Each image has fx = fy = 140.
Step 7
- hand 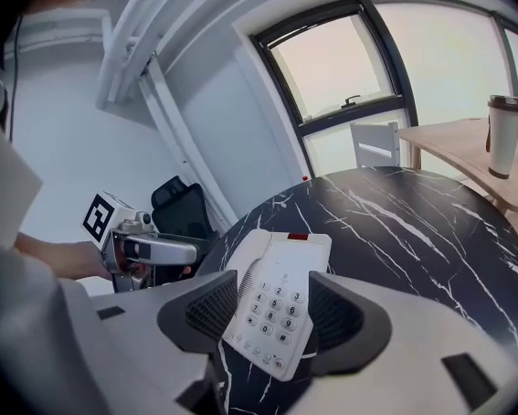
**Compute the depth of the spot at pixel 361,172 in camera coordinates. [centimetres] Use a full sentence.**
The camera's distance to the spot at pixel 361,172 comes out to 40.9 cm.

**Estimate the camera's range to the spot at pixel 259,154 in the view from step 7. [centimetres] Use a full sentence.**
Looking through the camera, the spot at pixel 259,154 in the view from step 7 is about 94.3 cm away.

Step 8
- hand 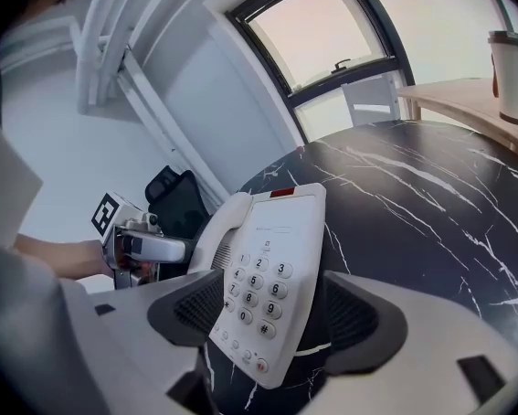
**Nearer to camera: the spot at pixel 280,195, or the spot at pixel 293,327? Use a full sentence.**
Measured from the camera, the closer of the spot at pixel 280,195 and the spot at pixel 293,327 is the spot at pixel 293,327.

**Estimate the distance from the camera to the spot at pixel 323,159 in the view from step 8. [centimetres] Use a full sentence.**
The spot at pixel 323,159 in the view from step 8 lies at roughly 32.8 cm from the camera.

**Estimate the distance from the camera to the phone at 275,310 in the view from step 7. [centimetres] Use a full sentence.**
The depth at the phone at 275,310 in the view from step 7 is 15.9 cm.

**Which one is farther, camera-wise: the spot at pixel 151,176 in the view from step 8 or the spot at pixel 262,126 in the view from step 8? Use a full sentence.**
Between the spot at pixel 262,126 in the view from step 8 and the spot at pixel 151,176 in the view from step 8, the one that lies farther from the camera is the spot at pixel 151,176 in the view from step 8.

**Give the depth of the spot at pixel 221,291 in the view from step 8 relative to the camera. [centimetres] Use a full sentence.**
Along the camera's viewing axis, the spot at pixel 221,291 in the view from step 8 is 8.5 cm out.

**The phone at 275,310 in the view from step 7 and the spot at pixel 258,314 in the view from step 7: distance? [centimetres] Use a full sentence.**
The phone at 275,310 in the view from step 7 and the spot at pixel 258,314 in the view from step 7 are 2.9 cm apart.

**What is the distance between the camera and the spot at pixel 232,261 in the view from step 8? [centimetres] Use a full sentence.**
The estimated depth of the spot at pixel 232,261 in the view from step 8 from the camera is 16.6 cm.

